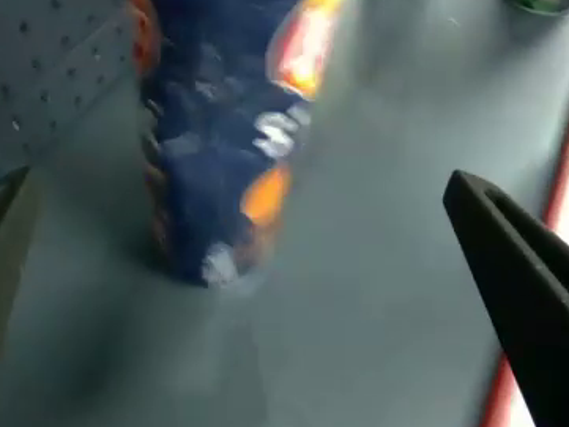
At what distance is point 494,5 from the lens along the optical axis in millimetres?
478

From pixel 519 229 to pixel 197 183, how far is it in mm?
124

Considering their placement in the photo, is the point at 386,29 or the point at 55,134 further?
the point at 386,29

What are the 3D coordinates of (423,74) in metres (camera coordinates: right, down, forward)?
(0.103, -0.106, 0.413)

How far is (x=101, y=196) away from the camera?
309mm

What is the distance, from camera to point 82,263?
0.283 meters

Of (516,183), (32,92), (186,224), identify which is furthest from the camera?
(516,183)

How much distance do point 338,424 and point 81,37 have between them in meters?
0.268

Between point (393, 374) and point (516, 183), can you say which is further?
point (516, 183)

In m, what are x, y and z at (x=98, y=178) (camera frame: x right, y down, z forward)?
(-0.119, -0.022, 0.316)

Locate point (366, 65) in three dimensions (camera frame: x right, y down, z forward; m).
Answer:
(0.061, -0.115, 0.413)

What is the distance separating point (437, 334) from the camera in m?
0.289

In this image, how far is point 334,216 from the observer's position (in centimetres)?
32.5

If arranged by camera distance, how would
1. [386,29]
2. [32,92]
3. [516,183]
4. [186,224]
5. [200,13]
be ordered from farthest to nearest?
[386,29], [516,183], [32,92], [186,224], [200,13]

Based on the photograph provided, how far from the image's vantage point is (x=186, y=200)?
216 millimetres

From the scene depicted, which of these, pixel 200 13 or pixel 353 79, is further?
pixel 353 79

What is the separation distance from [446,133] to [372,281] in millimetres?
136

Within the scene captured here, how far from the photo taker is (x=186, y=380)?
0.840 ft

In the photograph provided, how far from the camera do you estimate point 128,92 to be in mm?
363

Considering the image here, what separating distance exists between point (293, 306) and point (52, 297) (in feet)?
0.435

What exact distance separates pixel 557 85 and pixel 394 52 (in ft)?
0.393

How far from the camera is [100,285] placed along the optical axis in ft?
0.909

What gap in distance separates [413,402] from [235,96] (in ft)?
0.596
